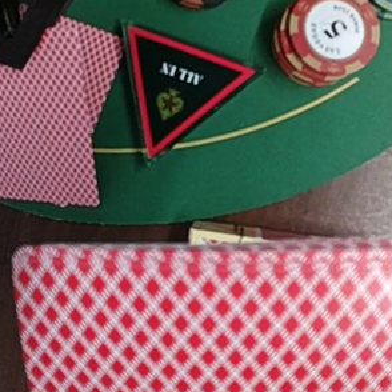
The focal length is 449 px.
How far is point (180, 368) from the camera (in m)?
0.060
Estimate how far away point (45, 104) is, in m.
0.192
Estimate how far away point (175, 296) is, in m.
0.060
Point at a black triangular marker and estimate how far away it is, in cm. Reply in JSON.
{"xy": [180, 83], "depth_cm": 19.6}
